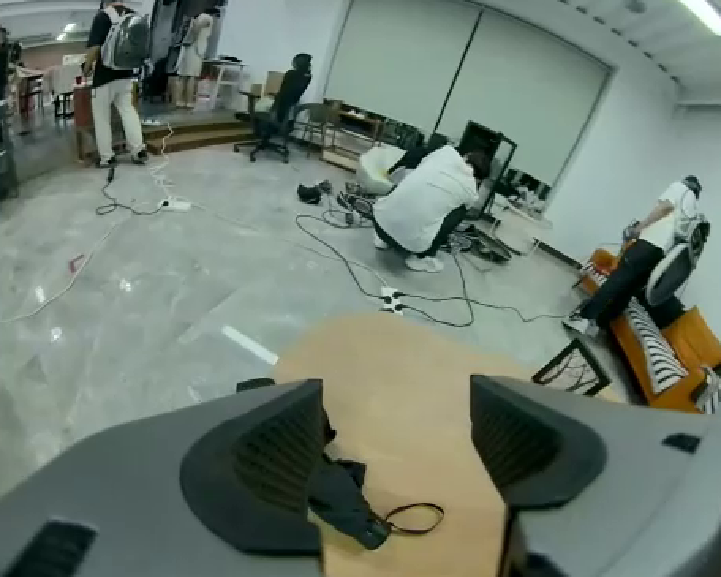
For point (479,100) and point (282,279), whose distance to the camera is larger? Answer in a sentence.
Point (479,100) sits farther back.
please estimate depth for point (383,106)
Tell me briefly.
2.64 metres from the camera.
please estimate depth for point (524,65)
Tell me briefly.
Somewhere near 1.68 metres.
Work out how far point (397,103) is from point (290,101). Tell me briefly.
1.44 metres
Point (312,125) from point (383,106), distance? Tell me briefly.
Estimated: 0.99 metres.
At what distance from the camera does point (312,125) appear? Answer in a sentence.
It's roughly 2.82 metres from the lens.
